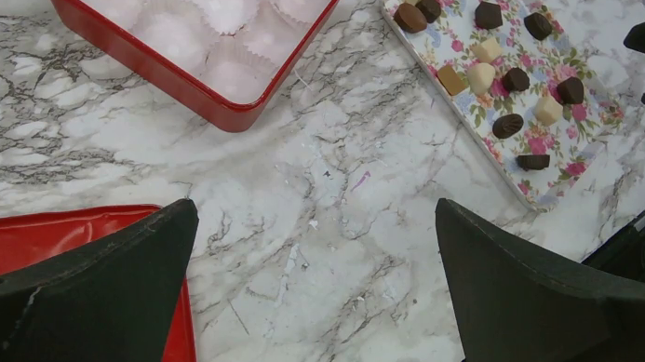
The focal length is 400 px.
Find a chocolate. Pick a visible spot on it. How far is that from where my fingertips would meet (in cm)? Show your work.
Where the fingertips would meet: at (314, 207), depth ≈ 14.9 cm
Chocolate: at (509, 124), depth ≈ 43.3 cm
Ahead = object depth − fingertip depth = 43.3 − 14.9 = 28.4 cm
Right of the fingertips ≈ 19.6 cm
Down from the fingertips ≈ -5.3 cm
Straight-line distance = √(ahead² + right² + down²) = √(28.4² + 19.6² + (-5.3)²) = 34.9 cm
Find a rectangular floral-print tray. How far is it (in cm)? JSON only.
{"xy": [551, 60], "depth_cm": 50.1}
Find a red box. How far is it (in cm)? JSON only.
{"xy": [233, 116], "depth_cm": 31.0}
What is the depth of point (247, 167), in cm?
34.5
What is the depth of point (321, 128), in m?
0.378
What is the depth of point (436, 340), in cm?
36.6
